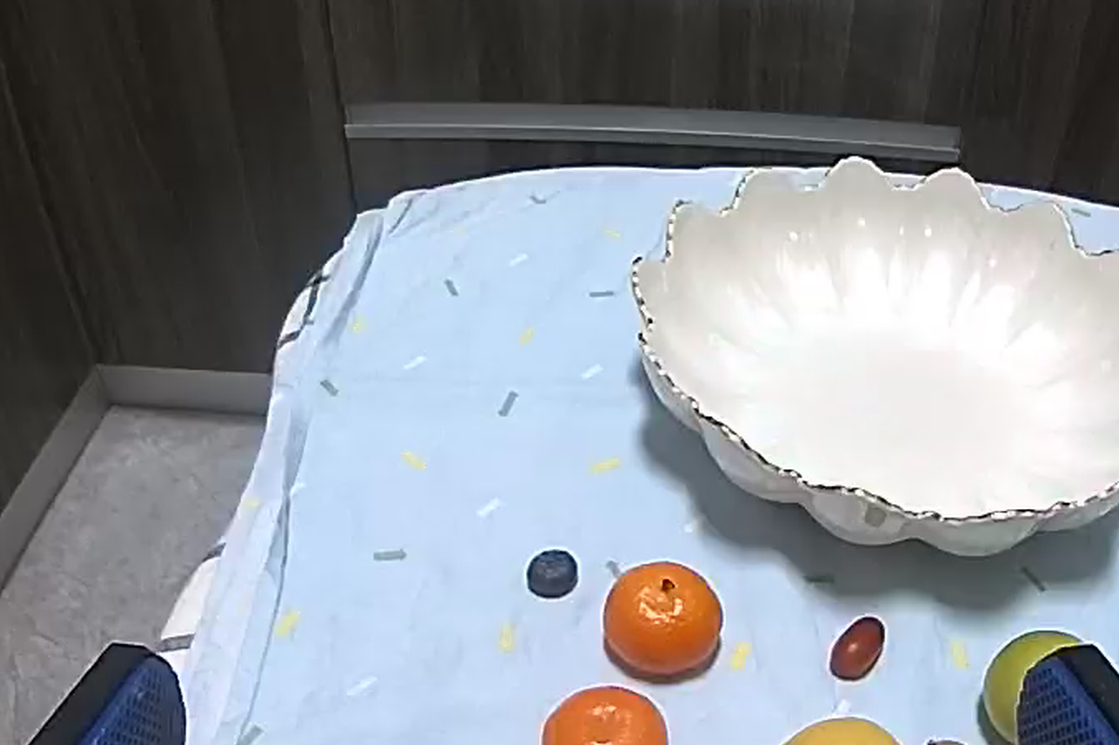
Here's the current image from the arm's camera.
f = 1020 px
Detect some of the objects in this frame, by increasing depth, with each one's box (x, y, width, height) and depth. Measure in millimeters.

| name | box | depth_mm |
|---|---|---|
| orange tangerine | [603, 562, 119, 117] | 381 |
| red date | [828, 616, 57, 64] | 390 |

